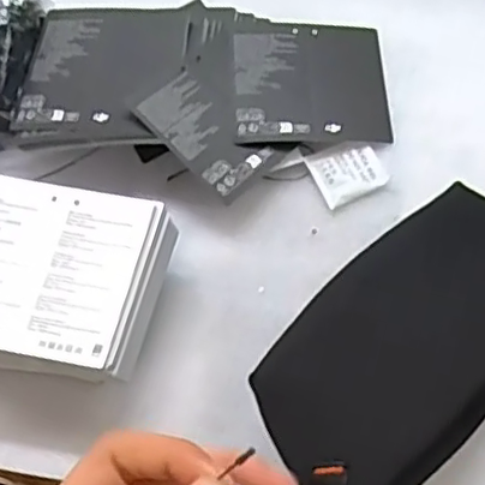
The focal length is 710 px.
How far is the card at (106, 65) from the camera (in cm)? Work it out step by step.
Edges: (19, 145), (201, 2)
True size ≈ 14.5 cm
Apparent size = sqrt((201 - 19)^2 + (145 - 2)^2) = 231 px
Depth = focal length * true size / apparent size = 710 * 14.5 / 231 = 44.6 cm
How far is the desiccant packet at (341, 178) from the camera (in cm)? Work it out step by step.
Edges: (315, 184), (377, 154)
True size ≈ 4.2 cm
Apparent size = sqrt((377 - 315)^2 + (184 - 154)^2) = 69 px
Depth = focal length * true size / apparent size = 710 * 4.2 / 69 = 43.2 cm
